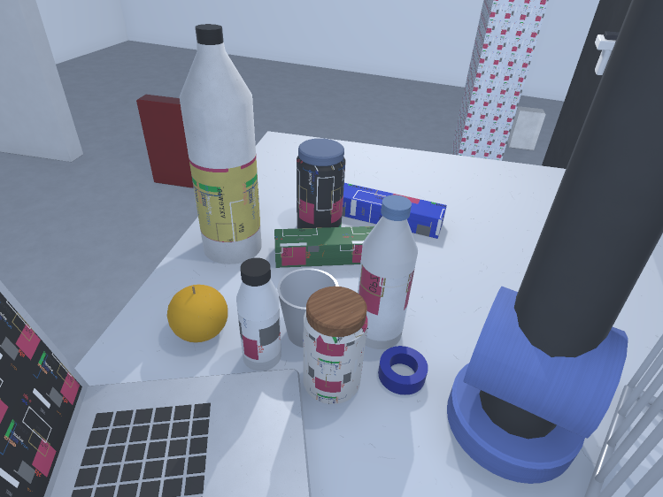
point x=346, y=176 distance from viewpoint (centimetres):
91.1
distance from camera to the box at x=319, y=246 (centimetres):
65.9
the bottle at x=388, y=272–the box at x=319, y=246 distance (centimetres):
19.2
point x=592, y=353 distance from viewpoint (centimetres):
36.7
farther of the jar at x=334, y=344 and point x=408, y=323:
point x=408, y=323
